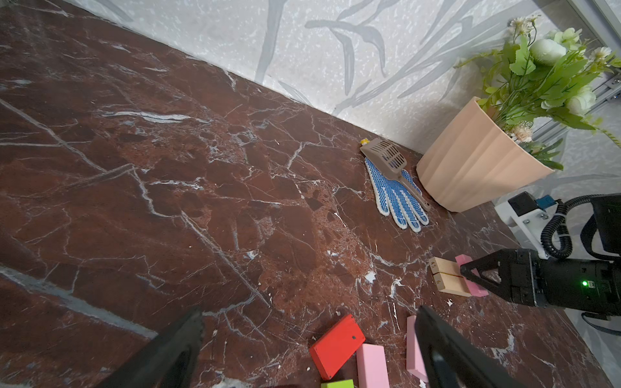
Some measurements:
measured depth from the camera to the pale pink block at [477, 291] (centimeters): 37
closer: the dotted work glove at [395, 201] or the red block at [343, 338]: red block
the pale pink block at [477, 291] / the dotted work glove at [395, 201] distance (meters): 0.19
